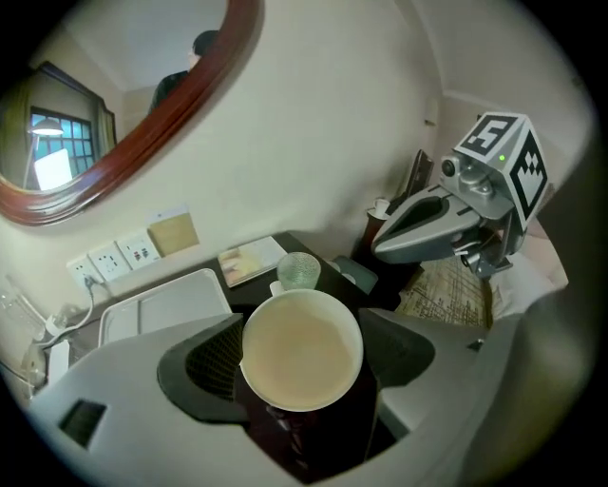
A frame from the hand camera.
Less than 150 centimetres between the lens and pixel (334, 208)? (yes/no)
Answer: Yes.
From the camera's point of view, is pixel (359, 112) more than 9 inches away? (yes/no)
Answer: Yes.
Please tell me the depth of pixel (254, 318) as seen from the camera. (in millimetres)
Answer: 110 millimetres.
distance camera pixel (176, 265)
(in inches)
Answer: 12.6 inches.
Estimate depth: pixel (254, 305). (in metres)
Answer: 0.281 metres.
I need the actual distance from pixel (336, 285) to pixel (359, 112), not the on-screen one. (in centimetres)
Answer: 67.6 centimetres.
